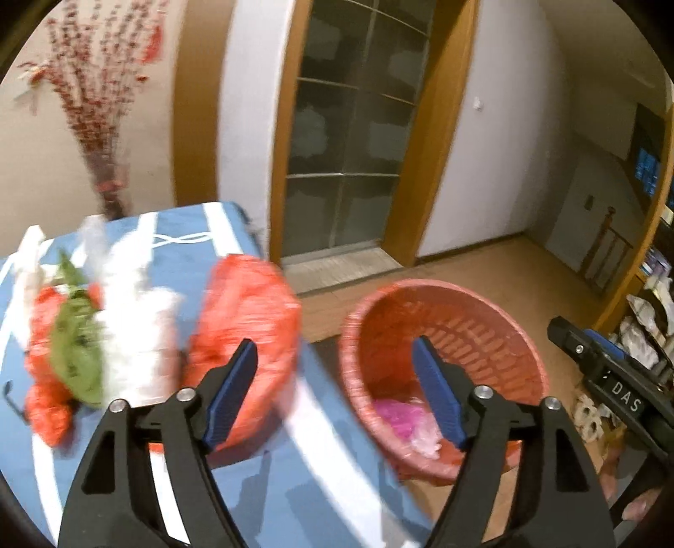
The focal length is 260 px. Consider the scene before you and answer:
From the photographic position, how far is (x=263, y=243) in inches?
41.86

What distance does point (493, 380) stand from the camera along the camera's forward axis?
12.90 inches

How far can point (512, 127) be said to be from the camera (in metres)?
1.490

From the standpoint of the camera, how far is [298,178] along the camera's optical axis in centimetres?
128.8

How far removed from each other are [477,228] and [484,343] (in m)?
2.056

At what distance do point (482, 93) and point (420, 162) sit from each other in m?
0.683

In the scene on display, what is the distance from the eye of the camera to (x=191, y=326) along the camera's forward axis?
226 mm

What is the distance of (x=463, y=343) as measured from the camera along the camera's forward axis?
0.382 meters

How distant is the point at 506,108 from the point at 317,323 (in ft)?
6.655

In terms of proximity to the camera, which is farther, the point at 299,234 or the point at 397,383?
the point at 299,234

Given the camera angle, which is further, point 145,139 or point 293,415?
point 145,139

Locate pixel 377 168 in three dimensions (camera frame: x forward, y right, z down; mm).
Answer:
(1495, 253, -647)

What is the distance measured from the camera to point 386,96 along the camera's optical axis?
3.954 ft

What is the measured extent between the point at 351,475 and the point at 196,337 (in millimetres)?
159

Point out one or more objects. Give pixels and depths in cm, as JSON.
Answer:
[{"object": "orange-red bag", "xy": [249, 312], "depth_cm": 18.3}, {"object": "white bag", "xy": [135, 333], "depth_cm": 13.5}, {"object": "blue striped tablecloth", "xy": [185, 257], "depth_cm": 31.0}, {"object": "red basket", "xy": [497, 325], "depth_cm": 33.3}]

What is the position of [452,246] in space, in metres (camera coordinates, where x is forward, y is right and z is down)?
(1.983, 0.961, -0.227)

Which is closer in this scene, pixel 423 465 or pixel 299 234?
pixel 423 465

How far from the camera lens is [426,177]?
1419 mm
